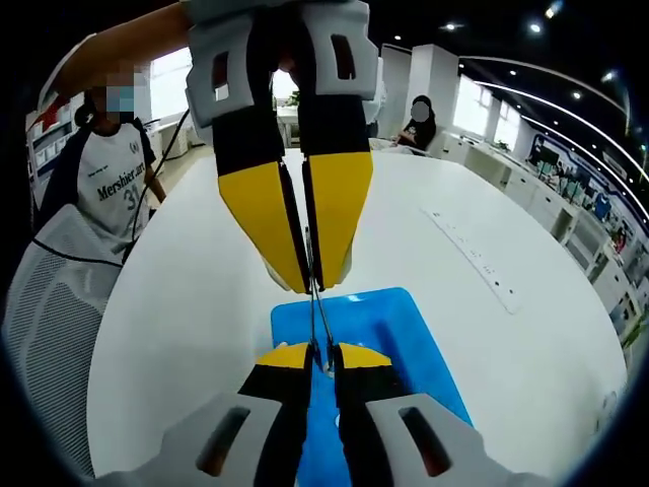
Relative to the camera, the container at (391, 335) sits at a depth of 195 mm.
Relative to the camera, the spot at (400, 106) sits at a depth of 3622 mm.
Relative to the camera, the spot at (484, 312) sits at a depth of 225 mm.
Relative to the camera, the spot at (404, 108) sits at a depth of 3651 mm.
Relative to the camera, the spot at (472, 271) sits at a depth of 287 mm.
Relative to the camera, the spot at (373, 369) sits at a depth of 77 mm.
